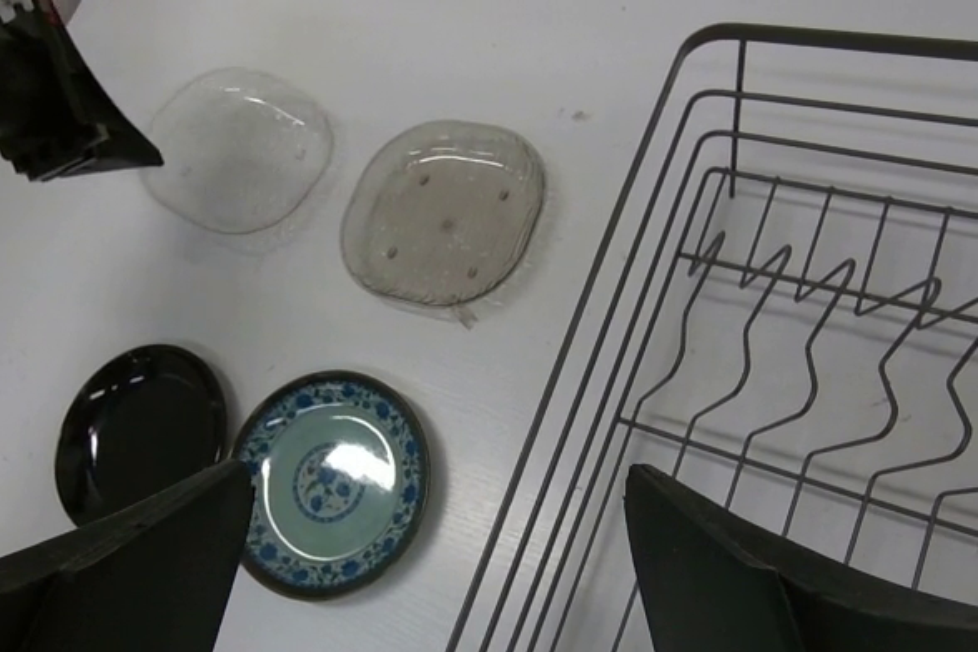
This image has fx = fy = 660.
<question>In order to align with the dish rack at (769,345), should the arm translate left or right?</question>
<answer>I'm going with right.</answer>
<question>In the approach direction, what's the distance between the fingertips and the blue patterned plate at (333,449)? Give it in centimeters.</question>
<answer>17.6 cm in the pointing direction.</answer>
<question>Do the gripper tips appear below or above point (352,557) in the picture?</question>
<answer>The gripper tips appear above point (352,557) in the picture.</answer>
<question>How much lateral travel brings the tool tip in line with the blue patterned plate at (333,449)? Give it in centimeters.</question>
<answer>Around 8.2 cm to the left.</answer>
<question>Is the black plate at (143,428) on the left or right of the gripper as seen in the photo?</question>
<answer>Easy: left.</answer>
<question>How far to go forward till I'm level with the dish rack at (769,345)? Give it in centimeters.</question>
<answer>Close to 18.9 cm.</answer>
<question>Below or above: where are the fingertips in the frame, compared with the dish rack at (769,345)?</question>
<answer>In the frame, the fingertips are below the dish rack at (769,345).</answer>
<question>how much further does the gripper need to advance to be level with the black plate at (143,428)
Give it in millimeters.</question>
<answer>That'd be 217 mm.</answer>
